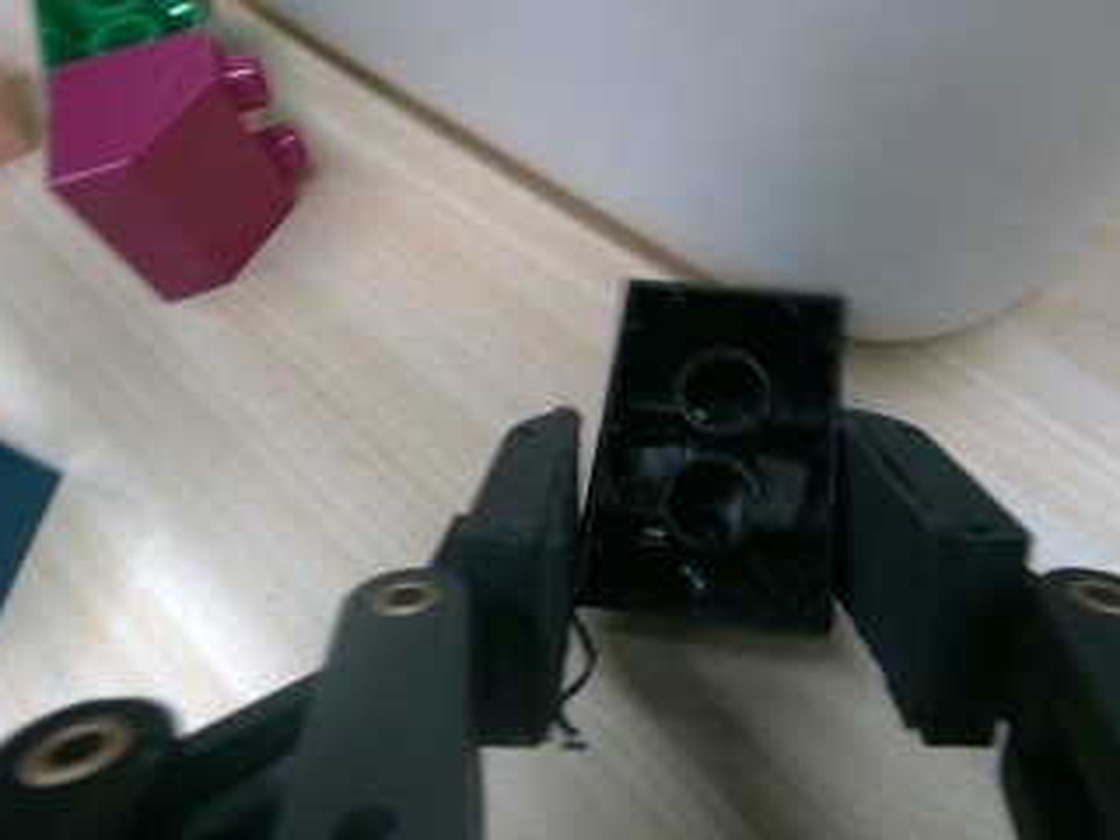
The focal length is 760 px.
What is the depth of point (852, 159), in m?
0.088
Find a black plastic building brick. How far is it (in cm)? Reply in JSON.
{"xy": [708, 516], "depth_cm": 9.2}
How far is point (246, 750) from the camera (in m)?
0.061
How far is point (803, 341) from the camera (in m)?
0.096
